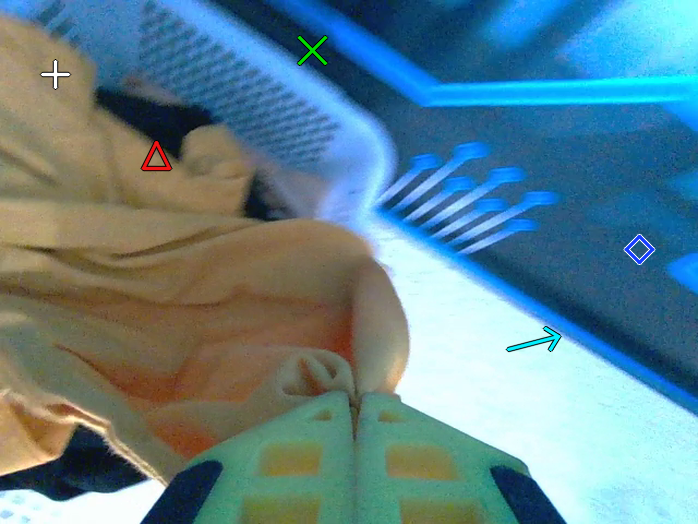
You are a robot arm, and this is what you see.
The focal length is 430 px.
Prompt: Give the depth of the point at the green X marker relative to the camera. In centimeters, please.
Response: 30.7 centimetres.

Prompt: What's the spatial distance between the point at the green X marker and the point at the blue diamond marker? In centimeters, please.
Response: 31.6 centimetres.

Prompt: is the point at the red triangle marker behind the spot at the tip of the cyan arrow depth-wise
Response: Nope.

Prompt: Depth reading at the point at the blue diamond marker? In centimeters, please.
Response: 36.2 centimetres.

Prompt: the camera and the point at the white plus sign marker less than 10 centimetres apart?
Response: Nope.

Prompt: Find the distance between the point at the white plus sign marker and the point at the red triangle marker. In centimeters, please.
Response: 7.6 centimetres.

